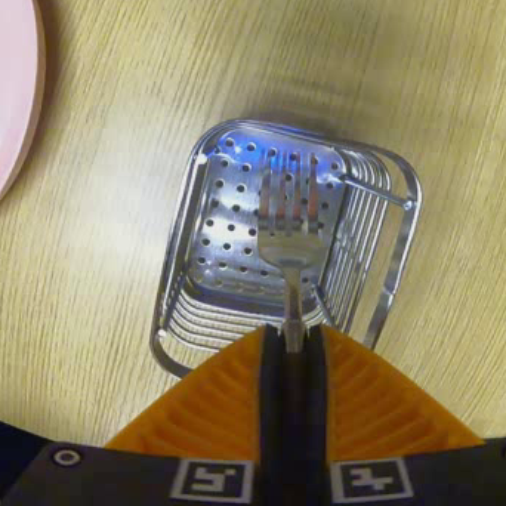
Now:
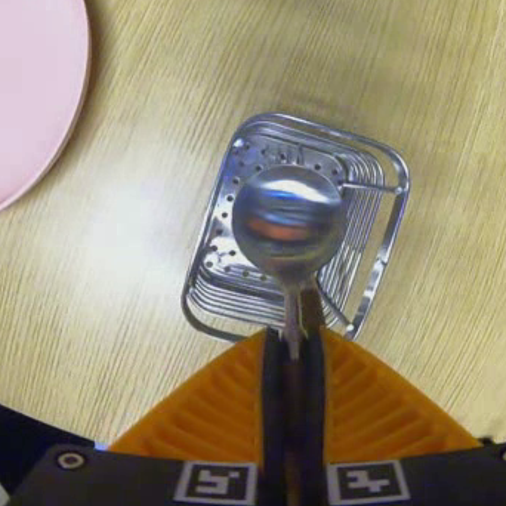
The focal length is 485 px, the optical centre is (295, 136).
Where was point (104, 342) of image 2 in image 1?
[95, 359]
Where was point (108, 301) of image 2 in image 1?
[94, 316]
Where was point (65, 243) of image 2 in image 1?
[41, 259]
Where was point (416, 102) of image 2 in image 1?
[427, 79]
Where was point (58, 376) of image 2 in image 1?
[54, 394]
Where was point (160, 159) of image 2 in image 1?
[136, 160]
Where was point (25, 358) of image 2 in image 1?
[19, 379]
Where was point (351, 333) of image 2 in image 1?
[363, 342]
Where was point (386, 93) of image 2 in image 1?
[392, 70]
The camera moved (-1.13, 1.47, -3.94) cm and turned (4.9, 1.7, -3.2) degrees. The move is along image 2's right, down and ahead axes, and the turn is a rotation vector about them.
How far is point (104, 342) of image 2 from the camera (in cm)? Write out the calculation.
In image 1: (95, 359)
Lens distortion: too large to triangulate
Depth ≈ 24.9 cm
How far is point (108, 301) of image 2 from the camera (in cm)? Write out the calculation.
In image 1: (94, 316)
Lens distortion: too large to triangulate
Depth ≈ 25.3 cm
